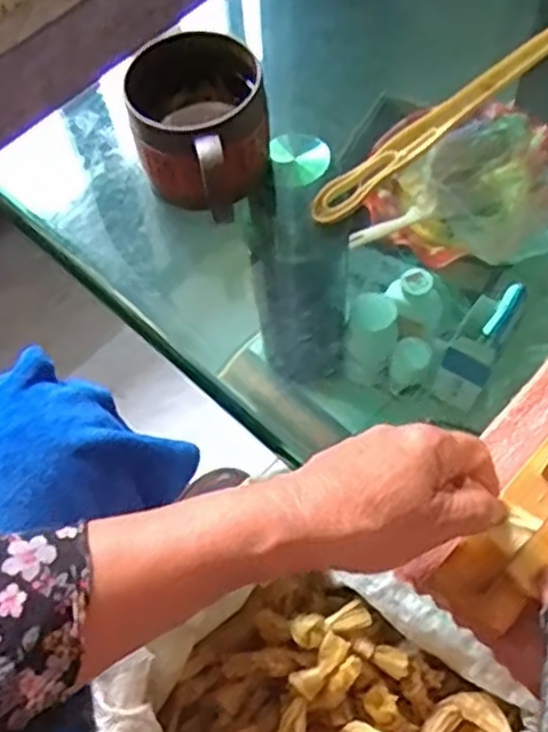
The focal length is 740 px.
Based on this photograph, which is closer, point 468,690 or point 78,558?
point 78,558

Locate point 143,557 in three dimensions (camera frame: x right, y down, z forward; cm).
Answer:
(-5.2, 7.6, 29.2)

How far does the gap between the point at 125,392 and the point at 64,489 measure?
1.903 ft

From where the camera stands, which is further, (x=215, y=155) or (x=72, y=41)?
(x=72, y=41)

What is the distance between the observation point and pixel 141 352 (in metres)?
1.00

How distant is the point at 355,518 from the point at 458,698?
28.0 centimetres

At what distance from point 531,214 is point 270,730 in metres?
0.54

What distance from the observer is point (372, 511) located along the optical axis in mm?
313

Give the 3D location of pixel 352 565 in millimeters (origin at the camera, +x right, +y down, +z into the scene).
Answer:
(34, 86, 318)

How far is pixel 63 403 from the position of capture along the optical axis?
443 mm

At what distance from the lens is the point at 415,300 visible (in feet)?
2.36

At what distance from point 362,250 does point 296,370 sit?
143 millimetres

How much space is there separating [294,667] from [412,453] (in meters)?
0.24

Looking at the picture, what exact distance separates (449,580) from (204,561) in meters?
0.16

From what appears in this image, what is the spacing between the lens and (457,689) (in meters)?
0.52

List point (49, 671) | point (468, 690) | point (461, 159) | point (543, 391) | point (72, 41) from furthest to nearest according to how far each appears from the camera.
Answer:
1. point (72, 41)
2. point (461, 159)
3. point (468, 690)
4. point (543, 391)
5. point (49, 671)

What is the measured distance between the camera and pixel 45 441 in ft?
1.37

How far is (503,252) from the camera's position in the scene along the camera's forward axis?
2.373 feet

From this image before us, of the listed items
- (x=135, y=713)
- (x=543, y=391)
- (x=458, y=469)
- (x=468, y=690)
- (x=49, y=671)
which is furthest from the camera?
(x=468, y=690)

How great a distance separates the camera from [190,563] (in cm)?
29.0

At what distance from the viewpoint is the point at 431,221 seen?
0.81 metres

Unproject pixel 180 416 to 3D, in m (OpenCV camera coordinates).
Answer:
(-0.125, 0.067, 0.985)

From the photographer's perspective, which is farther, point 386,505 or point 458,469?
point 458,469
